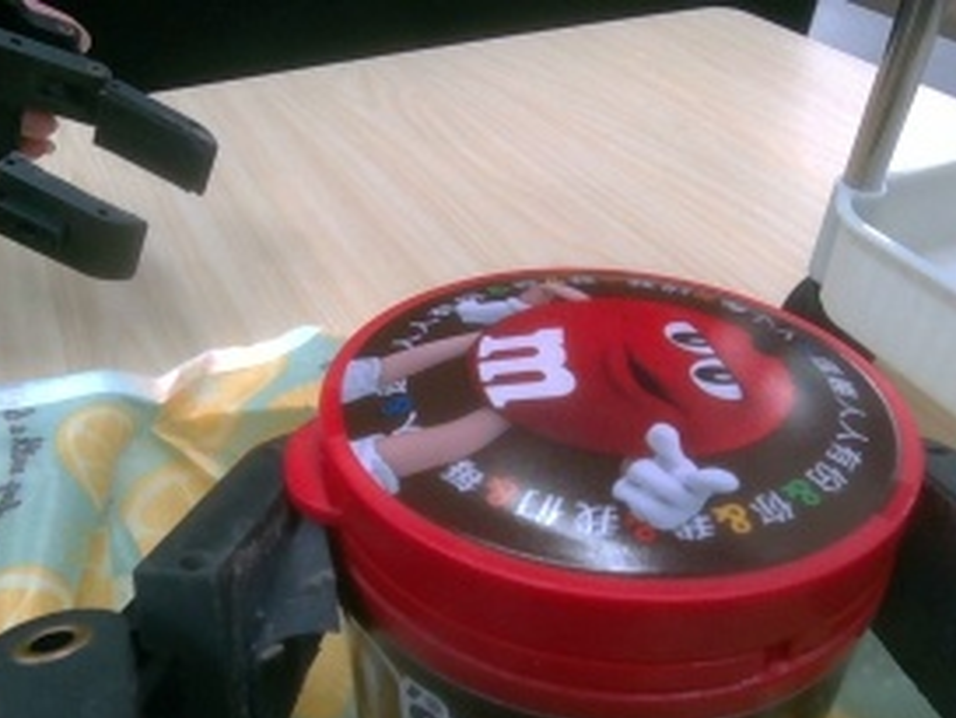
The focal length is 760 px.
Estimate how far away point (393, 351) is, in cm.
8.6
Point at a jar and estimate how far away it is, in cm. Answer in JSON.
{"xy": [607, 401], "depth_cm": 7.9}
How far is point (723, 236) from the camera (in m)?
0.363
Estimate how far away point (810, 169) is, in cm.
42.0
